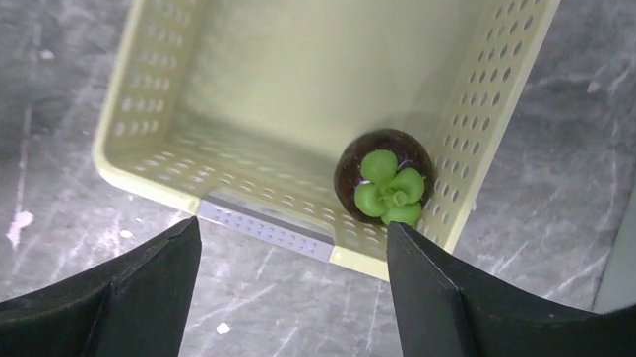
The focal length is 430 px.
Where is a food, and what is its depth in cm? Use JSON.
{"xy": [385, 166], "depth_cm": 25.5}
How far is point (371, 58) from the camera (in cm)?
30.5
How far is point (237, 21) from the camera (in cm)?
30.1
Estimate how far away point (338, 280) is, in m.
0.33
